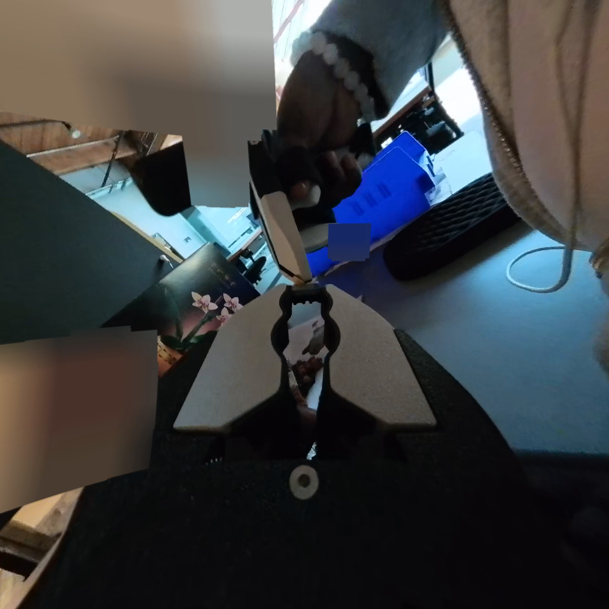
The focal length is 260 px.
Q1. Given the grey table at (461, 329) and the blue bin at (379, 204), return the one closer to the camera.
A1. the grey table

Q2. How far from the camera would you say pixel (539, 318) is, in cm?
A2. 16.6 cm

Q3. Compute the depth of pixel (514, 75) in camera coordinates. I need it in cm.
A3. 8.1 cm

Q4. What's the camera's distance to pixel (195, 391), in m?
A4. 0.073 m

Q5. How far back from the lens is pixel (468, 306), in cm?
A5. 21.2 cm

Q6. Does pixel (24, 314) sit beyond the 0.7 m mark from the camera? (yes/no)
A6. no

